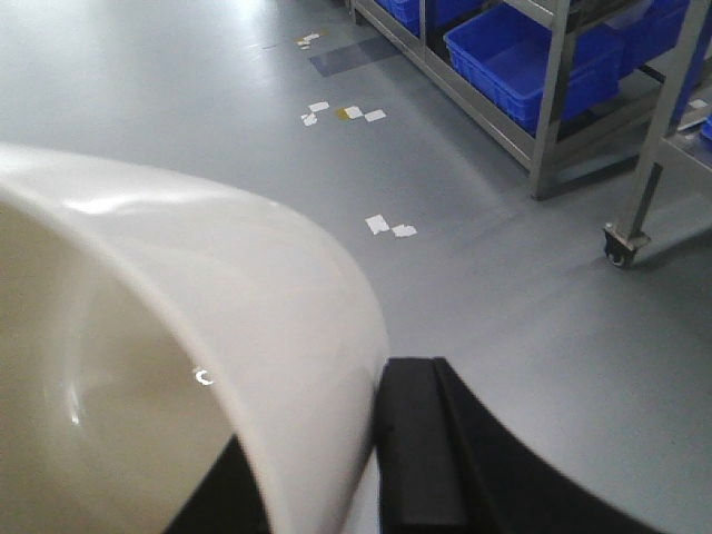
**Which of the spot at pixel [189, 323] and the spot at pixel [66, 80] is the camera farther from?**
spot at pixel [66, 80]

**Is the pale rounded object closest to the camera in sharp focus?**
No, it looks soft and blurry.

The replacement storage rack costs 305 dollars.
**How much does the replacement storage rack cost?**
305 dollars

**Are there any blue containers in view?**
Yes, there are blue containers near the top right.

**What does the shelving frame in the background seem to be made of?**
It seems to be made of metal.

